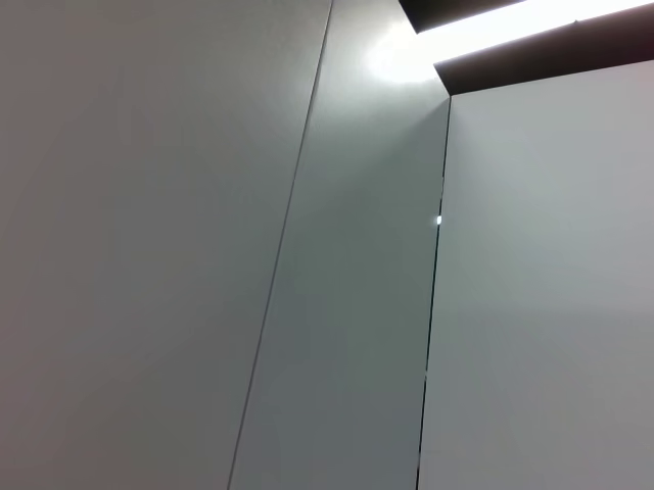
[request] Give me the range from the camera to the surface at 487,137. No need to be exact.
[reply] about 1103mm
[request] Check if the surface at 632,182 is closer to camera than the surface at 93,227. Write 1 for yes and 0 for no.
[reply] 0
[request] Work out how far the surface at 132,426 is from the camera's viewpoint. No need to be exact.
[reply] about 458mm
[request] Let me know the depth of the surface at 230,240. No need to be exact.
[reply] about 571mm
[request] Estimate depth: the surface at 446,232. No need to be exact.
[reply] about 1065mm
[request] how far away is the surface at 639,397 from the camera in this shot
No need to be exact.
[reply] about 808mm
